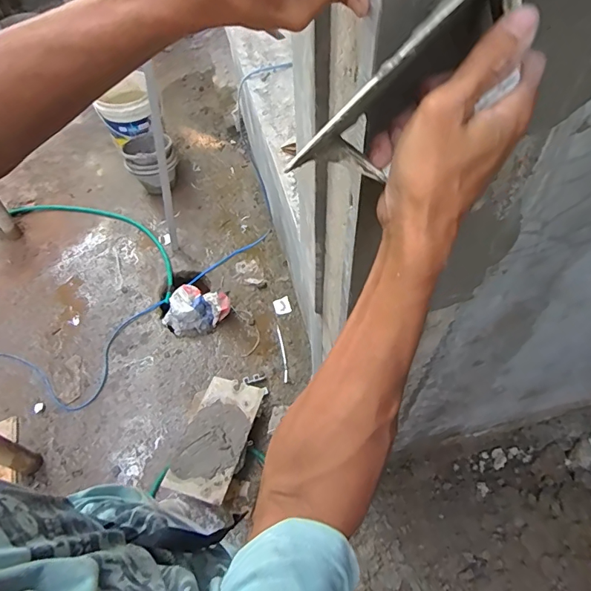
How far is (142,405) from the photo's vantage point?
5.137 ft

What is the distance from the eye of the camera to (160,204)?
87.23 inches

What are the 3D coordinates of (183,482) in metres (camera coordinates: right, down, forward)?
(-0.336, 0.564, 1.287)

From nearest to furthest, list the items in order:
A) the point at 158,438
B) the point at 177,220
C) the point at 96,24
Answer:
1. the point at 96,24
2. the point at 158,438
3. the point at 177,220

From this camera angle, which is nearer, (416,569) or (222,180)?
(416,569)

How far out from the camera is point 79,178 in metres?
2.32

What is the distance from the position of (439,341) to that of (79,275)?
1.74 meters

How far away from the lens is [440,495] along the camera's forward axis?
4.325 ft

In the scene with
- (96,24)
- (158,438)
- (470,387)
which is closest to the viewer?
(96,24)

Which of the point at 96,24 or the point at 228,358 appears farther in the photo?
the point at 228,358

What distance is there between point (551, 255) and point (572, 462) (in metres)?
1.06

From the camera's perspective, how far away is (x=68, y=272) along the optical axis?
194.0 cm

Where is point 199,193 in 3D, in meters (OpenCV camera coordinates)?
(-0.513, -0.545, 2.280)

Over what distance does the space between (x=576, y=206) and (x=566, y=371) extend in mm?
654

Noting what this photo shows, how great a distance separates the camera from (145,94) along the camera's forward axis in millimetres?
2154

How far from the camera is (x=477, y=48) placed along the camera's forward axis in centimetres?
23.0

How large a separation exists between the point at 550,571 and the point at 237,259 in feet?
5.13

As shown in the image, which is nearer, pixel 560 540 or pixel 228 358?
pixel 560 540

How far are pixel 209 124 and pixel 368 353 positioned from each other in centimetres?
265.8

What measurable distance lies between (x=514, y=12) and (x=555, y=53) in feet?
0.40

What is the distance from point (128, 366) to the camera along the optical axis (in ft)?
5.45

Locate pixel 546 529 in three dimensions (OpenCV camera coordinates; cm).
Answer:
(72.8, 68.0, 124.1)

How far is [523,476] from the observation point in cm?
131.6
